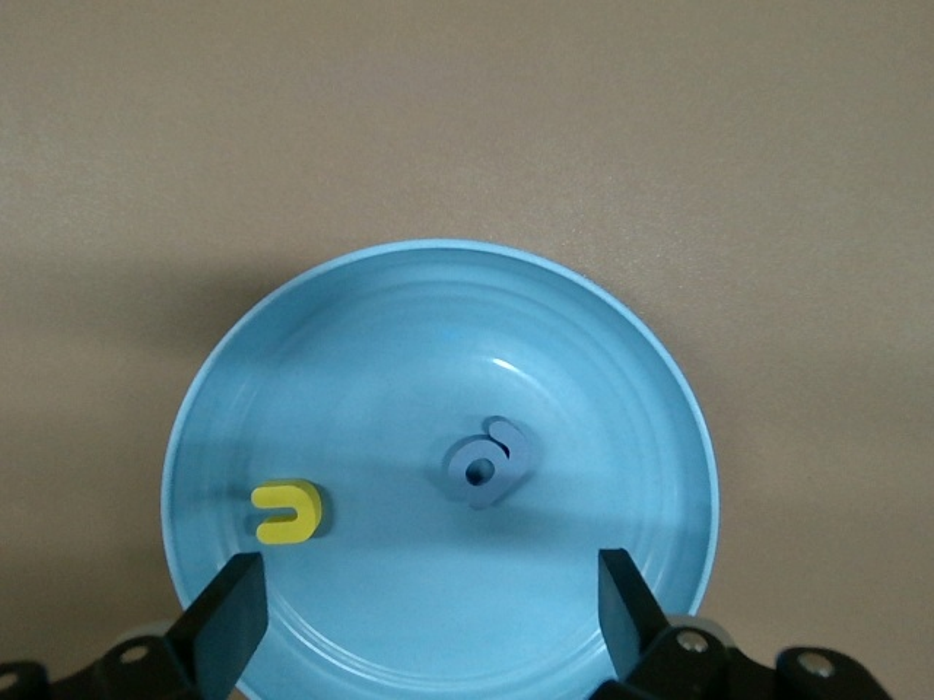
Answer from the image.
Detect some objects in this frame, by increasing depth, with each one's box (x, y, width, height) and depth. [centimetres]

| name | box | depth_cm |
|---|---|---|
| light blue plate | [162, 241, 556, 459] | 21.1 |
| blue number 6 | [448, 417, 82, 92] | 21.6 |

